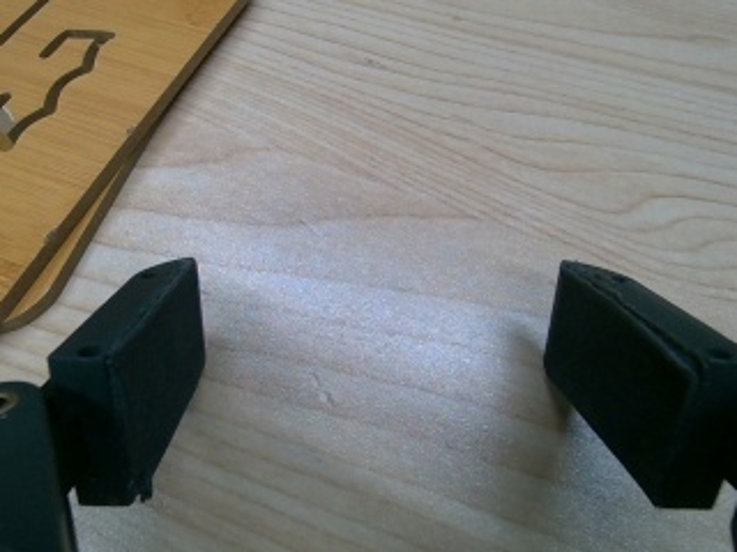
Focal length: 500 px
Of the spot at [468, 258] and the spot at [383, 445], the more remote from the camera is the spot at [468, 258].
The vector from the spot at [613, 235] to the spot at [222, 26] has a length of 4.7 in.
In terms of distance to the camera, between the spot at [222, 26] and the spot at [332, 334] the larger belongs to the spot at [222, 26].
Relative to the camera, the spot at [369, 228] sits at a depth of 4.6 in.
